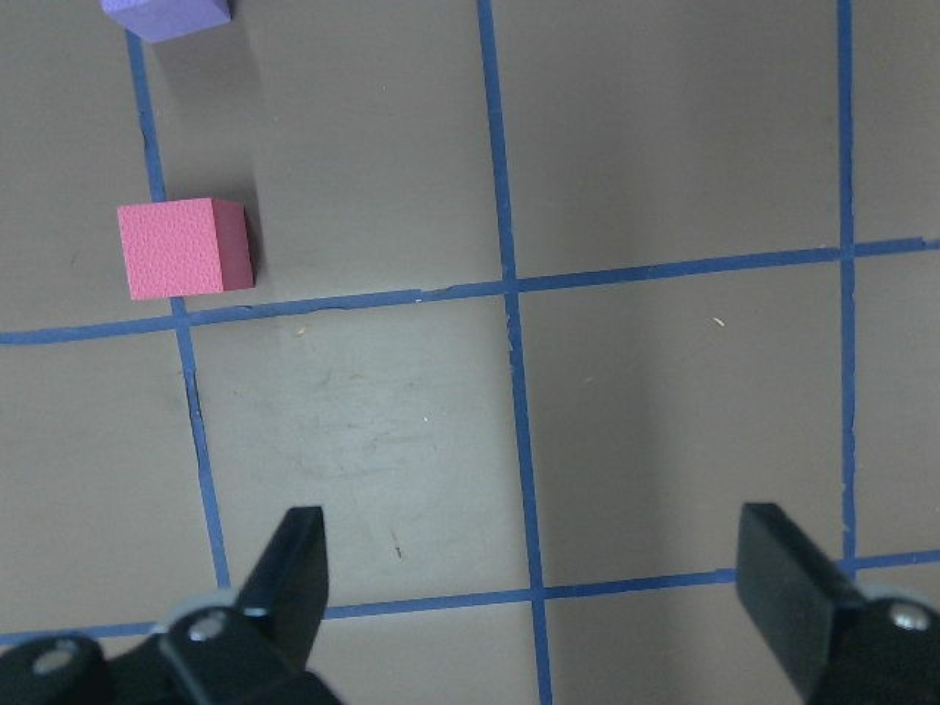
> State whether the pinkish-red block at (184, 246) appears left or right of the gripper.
Left, judging by the image.
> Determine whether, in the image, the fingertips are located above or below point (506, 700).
The fingertips appear above point (506, 700) in the image.
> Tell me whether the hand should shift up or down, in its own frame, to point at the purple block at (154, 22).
Go up.
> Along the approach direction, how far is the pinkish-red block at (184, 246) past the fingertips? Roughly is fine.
The pinkish-red block at (184, 246) is 28 cm ahead.
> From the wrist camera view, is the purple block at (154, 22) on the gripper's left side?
Yes
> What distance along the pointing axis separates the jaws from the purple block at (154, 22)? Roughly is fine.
Roughly 32 cm.
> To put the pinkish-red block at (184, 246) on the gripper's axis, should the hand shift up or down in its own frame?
It's up in the gripper's frame.
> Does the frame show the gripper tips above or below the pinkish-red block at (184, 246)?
The gripper tips appear below the pinkish-red block at (184, 246) in the frame.
